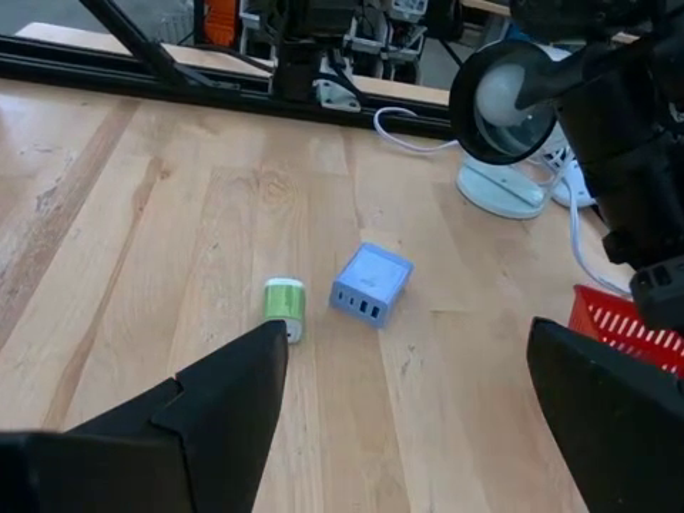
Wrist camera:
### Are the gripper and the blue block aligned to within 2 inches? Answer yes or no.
No

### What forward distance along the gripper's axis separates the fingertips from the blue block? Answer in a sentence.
Ignoring sideways offset, the blue block is ahead of the fingertips along the tool axis by 8.2 inches.

